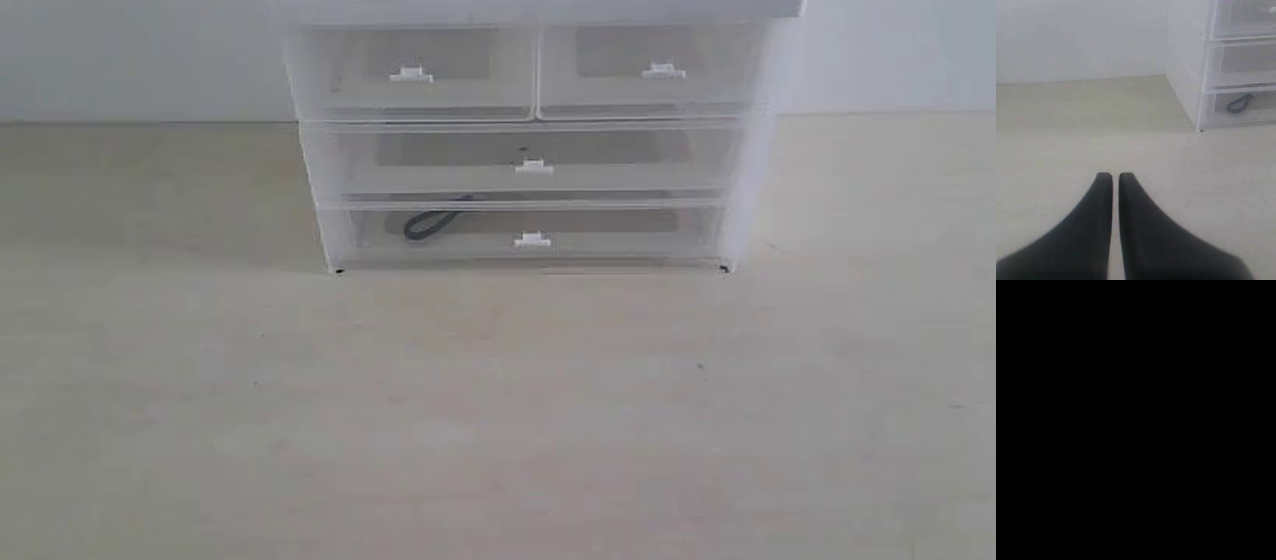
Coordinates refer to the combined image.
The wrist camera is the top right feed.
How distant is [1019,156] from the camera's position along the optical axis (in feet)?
1.445

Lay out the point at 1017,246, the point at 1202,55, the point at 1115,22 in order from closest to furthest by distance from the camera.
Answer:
the point at 1017,246, the point at 1202,55, the point at 1115,22

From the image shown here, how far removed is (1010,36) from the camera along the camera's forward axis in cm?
61.6

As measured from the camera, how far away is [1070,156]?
1.449 ft

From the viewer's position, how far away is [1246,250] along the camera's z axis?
0.315 metres

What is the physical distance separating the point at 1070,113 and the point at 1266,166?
34.9cm

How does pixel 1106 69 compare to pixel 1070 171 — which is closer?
pixel 1070 171

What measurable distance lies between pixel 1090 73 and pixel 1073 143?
276 millimetres

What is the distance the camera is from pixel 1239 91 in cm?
46.7

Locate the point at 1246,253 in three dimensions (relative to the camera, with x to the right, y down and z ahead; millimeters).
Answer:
(113, 117, 312)

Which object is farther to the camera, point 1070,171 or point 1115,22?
point 1115,22

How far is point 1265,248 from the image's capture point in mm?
318

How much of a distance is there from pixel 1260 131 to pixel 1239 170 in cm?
12.2

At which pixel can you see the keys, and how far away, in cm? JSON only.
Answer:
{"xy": [1240, 103], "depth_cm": 49.0}

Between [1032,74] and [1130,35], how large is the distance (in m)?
0.253

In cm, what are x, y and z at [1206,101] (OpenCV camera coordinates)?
(11.3, -6.2, 47.2)

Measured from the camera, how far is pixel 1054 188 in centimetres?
38.5

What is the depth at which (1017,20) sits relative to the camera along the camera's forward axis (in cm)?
59.9
